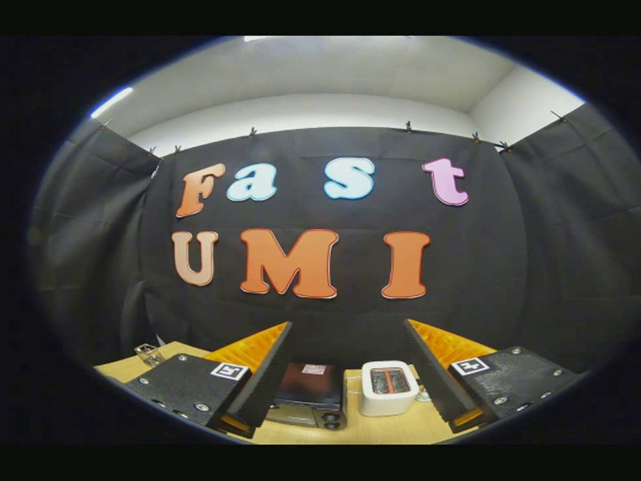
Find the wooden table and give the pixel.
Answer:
(394, 431)

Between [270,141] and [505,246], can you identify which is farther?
[270,141]

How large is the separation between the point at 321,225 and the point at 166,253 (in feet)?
2.580

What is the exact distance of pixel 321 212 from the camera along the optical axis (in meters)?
0.789

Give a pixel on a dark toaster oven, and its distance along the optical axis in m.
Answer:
(308,395), 0.364 m

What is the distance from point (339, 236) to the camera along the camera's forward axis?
2.504 feet

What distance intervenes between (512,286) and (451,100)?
1.968 metres

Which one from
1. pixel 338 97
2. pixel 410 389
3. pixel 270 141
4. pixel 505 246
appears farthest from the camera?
pixel 338 97

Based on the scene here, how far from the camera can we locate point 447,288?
67.9cm

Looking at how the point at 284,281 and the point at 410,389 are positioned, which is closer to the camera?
the point at 410,389

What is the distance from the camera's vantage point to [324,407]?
32.2 cm

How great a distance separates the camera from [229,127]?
1505mm

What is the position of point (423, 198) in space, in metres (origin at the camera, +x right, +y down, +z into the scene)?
(0.384, -0.186, 0.747)

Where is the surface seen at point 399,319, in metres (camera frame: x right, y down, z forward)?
(0.274, 0.321, 0.689)

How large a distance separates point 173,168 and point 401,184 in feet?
3.807

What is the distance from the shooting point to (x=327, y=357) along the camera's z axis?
0.705 metres

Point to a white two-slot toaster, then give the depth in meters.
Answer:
[388,387], 0.385 meters

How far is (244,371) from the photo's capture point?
0.072 meters

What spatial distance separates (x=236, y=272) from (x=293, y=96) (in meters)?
1.762

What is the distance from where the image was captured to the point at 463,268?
0.681 meters
